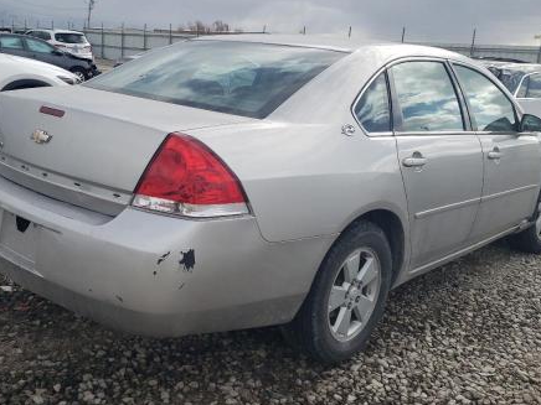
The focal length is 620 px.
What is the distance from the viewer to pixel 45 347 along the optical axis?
9.49 feet

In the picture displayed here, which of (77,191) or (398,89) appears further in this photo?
(398,89)

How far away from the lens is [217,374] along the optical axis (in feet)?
9.32

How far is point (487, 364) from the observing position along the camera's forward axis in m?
3.23

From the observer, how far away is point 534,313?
13.0ft

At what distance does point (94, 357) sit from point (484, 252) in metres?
3.46

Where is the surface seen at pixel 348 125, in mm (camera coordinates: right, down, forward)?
(356, -354, 2862)

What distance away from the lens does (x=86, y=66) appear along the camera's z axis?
18.8 meters

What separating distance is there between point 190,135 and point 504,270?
3.26 m

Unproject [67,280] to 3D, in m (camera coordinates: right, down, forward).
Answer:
(-0.77, 0.30, 2.35)

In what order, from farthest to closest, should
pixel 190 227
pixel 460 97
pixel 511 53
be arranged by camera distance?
pixel 511 53 → pixel 460 97 → pixel 190 227

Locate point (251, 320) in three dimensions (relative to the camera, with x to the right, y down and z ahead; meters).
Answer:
(-0.08, 0.48, 2.54)

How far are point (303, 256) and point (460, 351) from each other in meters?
1.31

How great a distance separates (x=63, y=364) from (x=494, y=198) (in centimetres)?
280

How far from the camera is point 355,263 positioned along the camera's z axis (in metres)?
2.93

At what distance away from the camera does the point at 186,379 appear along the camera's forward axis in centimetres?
277

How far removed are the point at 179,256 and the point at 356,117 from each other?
1.20 metres

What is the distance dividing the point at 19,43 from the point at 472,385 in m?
15.5

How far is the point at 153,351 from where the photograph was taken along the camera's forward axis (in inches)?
116

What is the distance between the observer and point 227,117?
103 inches

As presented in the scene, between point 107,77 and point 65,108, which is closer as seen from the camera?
point 65,108

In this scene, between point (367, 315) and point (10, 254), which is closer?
point (10, 254)

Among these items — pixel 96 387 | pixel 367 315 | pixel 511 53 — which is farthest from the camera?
pixel 511 53
